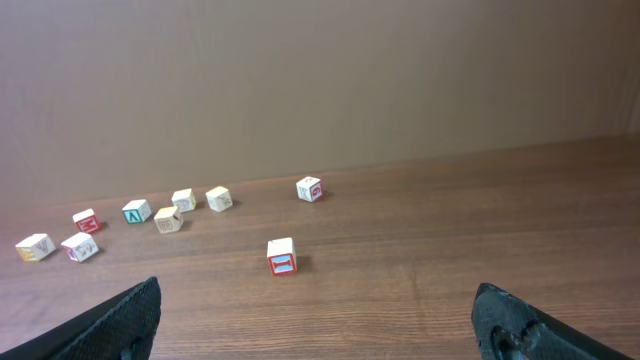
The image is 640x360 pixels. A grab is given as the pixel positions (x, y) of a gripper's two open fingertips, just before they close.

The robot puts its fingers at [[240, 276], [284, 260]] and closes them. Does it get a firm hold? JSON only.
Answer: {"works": false, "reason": "finger_hits_object"}

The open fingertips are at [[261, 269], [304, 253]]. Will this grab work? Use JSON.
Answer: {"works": true}

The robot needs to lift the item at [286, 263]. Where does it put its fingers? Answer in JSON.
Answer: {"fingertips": [[263, 263], [305, 258]]}

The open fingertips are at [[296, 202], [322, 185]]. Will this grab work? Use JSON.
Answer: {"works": true}

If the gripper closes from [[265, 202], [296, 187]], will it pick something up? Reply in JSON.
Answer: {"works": false, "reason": "misses"}

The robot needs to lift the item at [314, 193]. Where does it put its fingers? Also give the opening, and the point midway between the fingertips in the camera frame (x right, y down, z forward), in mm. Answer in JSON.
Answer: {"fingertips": [[296, 202], [323, 186]], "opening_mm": 65, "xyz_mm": [-11, 25, 543]}

